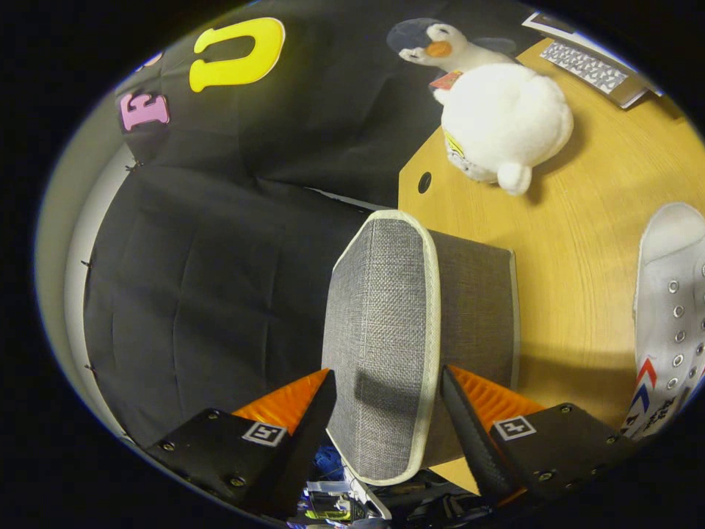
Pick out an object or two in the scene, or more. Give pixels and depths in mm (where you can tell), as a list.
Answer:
- storage box (475, 308)
- wooden bench (570, 242): 163 mm
- soft toy penguin (490, 102)

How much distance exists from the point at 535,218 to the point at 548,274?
7.9 centimetres

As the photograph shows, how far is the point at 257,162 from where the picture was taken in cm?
83.7

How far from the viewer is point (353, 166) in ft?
2.62

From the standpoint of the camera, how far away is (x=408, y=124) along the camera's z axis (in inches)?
21.23

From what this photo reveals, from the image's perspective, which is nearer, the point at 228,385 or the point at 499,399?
the point at 499,399

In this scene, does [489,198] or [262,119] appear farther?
[262,119]

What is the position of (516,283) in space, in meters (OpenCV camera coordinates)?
(0.185, 0.024, 0.228)

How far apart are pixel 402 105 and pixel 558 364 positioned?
665 millimetres

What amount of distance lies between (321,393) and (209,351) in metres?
0.91

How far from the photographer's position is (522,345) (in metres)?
0.20

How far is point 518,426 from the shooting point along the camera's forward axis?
50mm

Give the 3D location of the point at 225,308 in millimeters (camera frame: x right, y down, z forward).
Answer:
(-506, 187, 841)

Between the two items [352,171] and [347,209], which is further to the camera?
[347,209]

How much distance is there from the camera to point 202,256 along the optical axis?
2.872ft

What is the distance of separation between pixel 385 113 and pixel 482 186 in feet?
1.30

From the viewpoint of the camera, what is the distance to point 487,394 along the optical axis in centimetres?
8.7

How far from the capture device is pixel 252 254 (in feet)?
3.02
